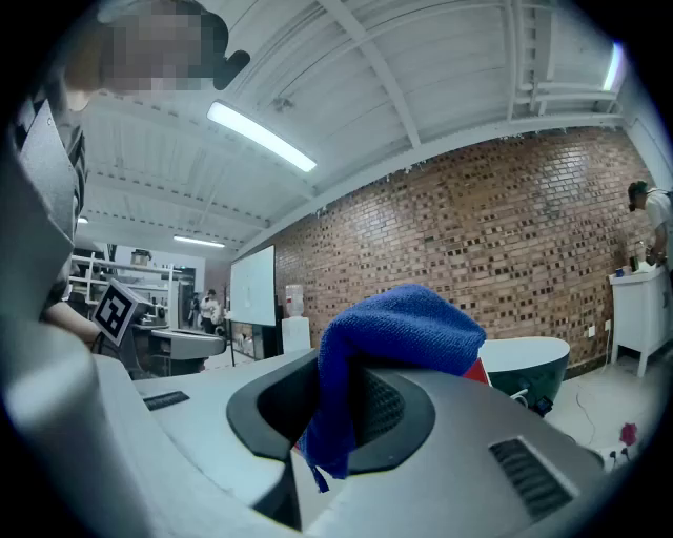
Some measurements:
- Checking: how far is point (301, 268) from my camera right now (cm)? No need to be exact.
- The depth is 270cm.
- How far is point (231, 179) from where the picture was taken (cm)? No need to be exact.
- It's about 231cm away.
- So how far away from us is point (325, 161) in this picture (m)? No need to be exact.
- Maybe 2.21m.
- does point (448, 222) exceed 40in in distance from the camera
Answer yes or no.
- Yes.
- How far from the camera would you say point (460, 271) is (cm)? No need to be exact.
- Around 129cm.
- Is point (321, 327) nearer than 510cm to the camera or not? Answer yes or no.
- Yes.
